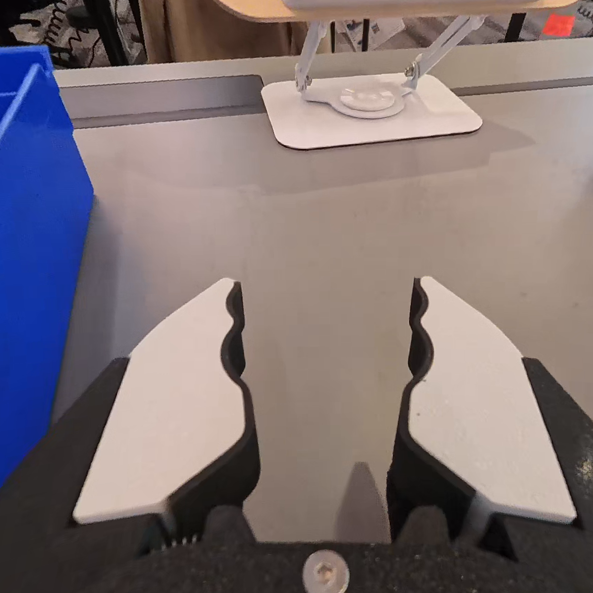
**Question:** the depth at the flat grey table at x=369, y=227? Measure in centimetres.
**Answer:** Roughly 29.9 centimetres.

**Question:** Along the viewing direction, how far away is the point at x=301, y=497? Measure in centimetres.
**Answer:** Estimated at 17.2 centimetres.

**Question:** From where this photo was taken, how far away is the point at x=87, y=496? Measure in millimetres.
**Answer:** Approximately 64 millimetres.

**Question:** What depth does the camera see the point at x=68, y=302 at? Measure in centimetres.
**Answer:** I'd estimate 25.2 centimetres.

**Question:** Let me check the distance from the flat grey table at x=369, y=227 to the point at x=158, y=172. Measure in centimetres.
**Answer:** Looks like 20.1 centimetres.

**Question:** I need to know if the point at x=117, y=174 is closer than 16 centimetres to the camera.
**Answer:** Nope

